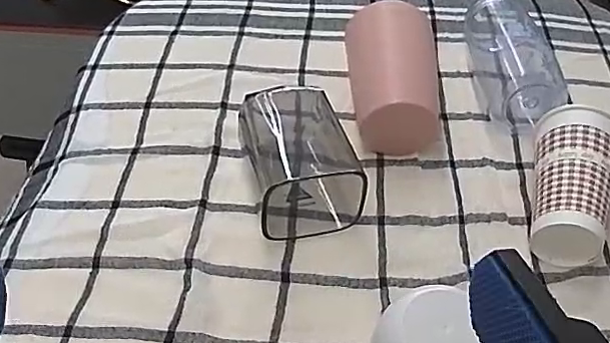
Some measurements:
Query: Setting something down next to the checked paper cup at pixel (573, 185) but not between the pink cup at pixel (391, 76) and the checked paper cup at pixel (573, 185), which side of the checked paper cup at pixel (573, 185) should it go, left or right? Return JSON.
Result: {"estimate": "right"}
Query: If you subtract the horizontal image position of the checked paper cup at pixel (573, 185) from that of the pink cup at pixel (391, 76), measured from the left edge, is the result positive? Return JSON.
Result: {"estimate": "no"}
